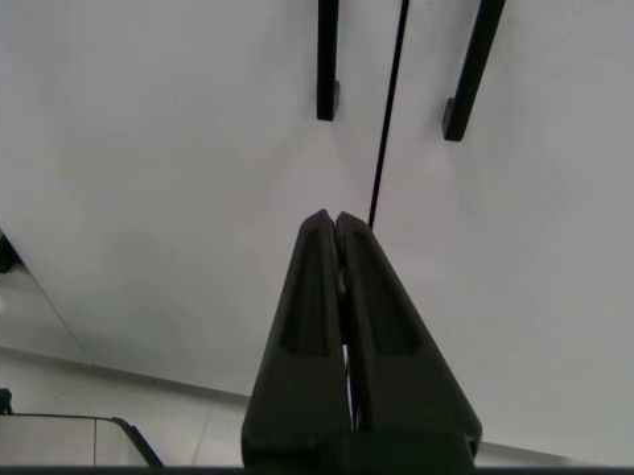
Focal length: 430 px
- camera-nearest of pixel (93, 173) and pixel (19, 280): pixel (93, 173)
- depth to pixel (16, 247) (cm): 45.0
- deeper object, pixel (176, 440) vs pixel (41, 104): pixel (176, 440)
- pixel (164, 71) depth (from camera) (cm): 26.9
- pixel (93, 173) → pixel (164, 71) length (cm): 12.9
- pixel (41, 104) to pixel (19, 280) straight line (cm): 29.8
- point-to-point distance pixel (447, 253)–pixel (176, 440) (cm): 55.9
